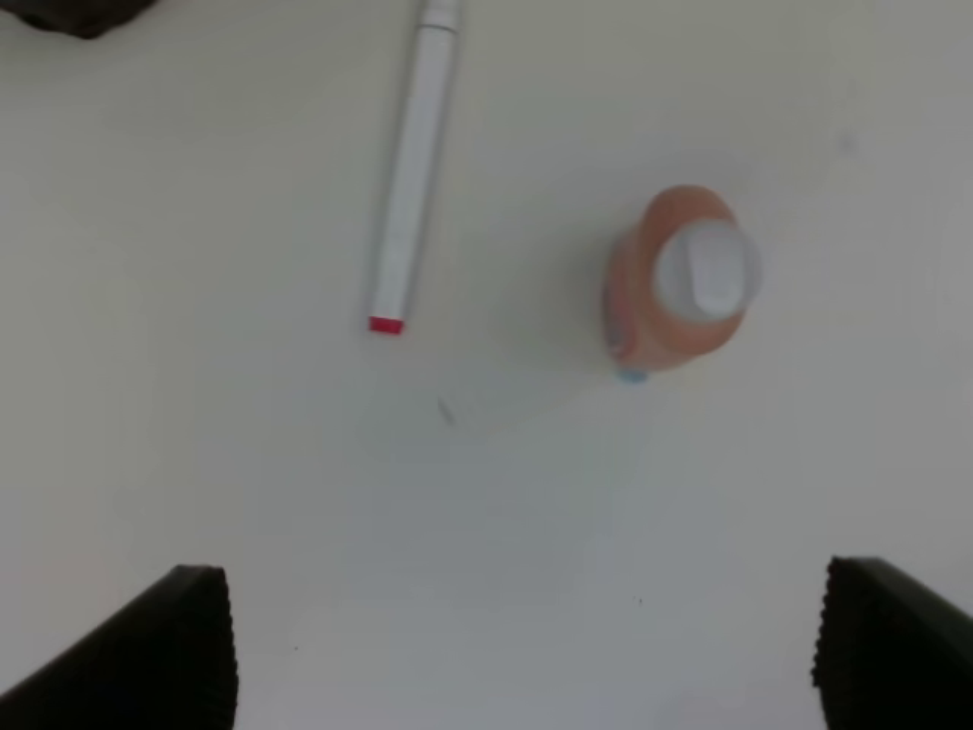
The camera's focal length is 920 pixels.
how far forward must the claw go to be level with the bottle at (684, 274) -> Roughly 135 millimetres ahead of the tips.
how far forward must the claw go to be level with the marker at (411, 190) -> Roughly 245 millimetres ahead of the tips.
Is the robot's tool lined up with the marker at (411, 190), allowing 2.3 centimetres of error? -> No
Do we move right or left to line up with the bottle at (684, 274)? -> Right for the bottle at (684, 274).
